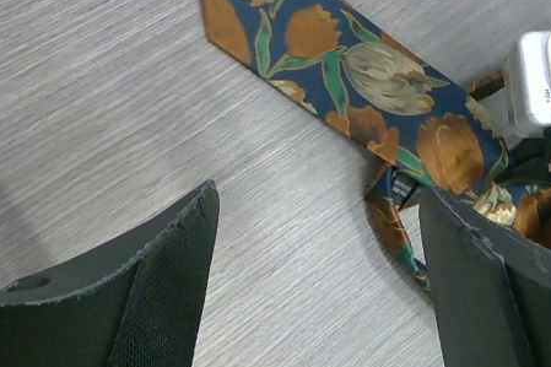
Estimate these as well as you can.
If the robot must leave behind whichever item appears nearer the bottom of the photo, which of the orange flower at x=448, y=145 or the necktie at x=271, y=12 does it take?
The necktie

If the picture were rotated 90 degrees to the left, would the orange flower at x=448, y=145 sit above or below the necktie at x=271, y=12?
Above

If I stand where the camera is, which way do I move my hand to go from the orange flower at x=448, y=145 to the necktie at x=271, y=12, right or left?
Left

